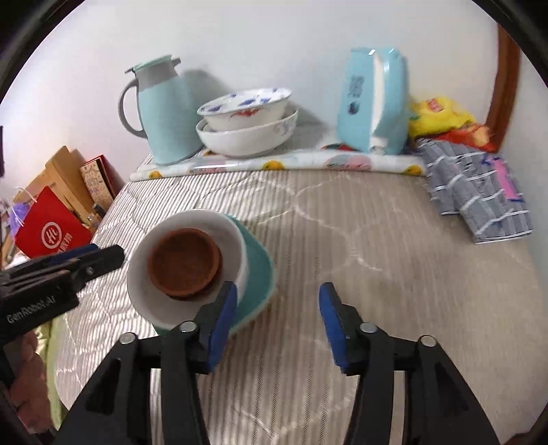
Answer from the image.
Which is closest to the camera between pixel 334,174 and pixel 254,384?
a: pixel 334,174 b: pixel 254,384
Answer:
b: pixel 254,384
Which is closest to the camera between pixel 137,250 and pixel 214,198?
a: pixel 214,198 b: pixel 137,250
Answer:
b: pixel 137,250
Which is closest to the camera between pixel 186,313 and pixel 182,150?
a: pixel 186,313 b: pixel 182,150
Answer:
a: pixel 186,313
